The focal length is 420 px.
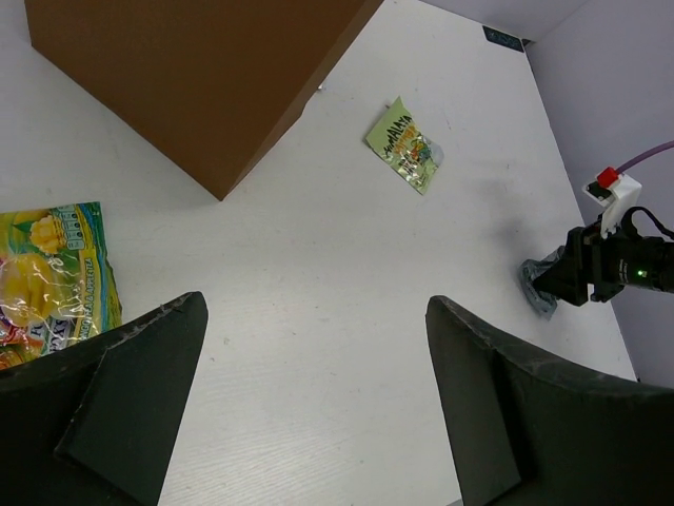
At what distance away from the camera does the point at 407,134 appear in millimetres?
544

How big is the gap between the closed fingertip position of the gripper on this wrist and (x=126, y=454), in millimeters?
75

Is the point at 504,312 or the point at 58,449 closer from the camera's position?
the point at 58,449

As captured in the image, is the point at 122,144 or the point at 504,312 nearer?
the point at 122,144

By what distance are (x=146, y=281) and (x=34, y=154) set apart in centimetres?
13.8

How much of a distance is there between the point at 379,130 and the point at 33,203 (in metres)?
0.382

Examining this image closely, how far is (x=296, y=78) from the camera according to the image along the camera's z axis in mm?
256

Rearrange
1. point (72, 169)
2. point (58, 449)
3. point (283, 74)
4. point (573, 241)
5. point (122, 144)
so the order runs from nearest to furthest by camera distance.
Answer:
1. point (58, 449)
2. point (283, 74)
3. point (72, 169)
4. point (122, 144)
5. point (573, 241)

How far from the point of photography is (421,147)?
54.8 centimetres

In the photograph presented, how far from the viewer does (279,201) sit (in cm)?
43.6

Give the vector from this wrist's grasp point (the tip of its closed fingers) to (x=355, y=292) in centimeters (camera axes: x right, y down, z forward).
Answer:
(3.4, 2.2, 29.9)

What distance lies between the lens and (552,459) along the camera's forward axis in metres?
0.065

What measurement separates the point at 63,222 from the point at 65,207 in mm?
16

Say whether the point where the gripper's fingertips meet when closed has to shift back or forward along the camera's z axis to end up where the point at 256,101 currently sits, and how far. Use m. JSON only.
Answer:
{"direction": "forward", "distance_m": 0.135}

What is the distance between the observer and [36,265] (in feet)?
0.957

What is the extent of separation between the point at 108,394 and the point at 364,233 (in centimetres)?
40.4

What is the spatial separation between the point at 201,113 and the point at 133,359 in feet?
0.872

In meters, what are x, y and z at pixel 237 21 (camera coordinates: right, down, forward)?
(-0.055, -0.141, 0.245)

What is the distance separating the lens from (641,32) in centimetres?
67.7

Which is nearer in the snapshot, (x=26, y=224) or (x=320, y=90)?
(x=26, y=224)

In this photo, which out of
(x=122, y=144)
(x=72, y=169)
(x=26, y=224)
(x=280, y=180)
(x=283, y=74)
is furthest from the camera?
(x=280, y=180)

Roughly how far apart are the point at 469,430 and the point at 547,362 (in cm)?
3.1

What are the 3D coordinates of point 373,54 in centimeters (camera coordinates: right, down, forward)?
(6.2, -28.3, 57.3)

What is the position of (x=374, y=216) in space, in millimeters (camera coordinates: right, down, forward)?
(54, -48, 492)

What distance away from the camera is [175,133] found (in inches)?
13.95

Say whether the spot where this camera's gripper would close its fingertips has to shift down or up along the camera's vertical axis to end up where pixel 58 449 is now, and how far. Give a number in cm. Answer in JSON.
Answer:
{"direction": "down", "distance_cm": 1.7}

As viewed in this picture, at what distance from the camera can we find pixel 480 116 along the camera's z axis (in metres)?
0.656
